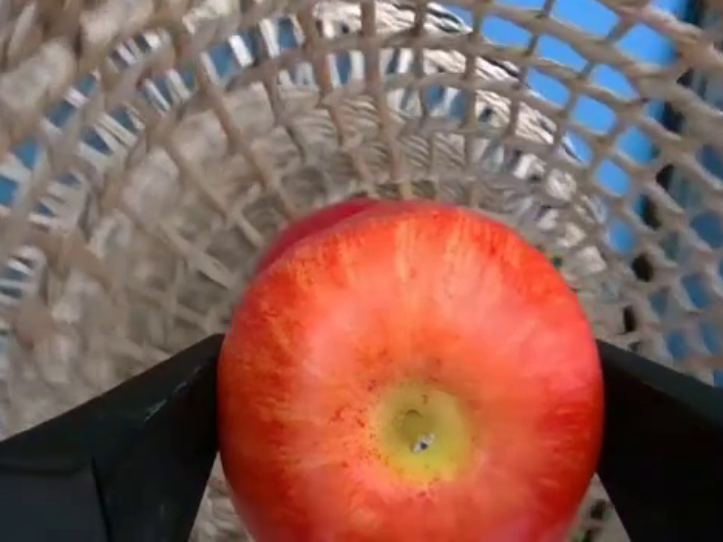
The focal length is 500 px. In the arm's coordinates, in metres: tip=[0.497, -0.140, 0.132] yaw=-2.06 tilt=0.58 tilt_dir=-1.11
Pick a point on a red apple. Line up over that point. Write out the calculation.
Red apple: pixel (411, 394)
Going straight down, the gripper lands at: (393, 351)
Gap right in the picture ≈ -0.010 m (as if seen from straight overhead; perspective puts the point's pixel right of the landing spot)
Gap up in the picture ≈ -0.004 m
Picture right, in the arm's axes = (cos(yaw), sin(yaw)) = (cos(-2.06), sin(-2.06)) = (-0.470, -0.883)
Picture up, in the arm's axes = (-sin(yaw), cos(yaw)) = (0.883, -0.470)
Move = gap right × picture right + gap up × picture up = -0.010 × (-0.470, -0.883) + (-0.004) × (0.883, -0.470) = (0.001, 0.011) m
New position = tip + move = (0.497, -0.140) + (0.001, 0.011) = (0.498, -0.129) m
Distance to move = √(0.001² + 0.011²) = 0.011 m
Lined up before moving (within 0.02 m)? 0.011 < 0.02, so yes
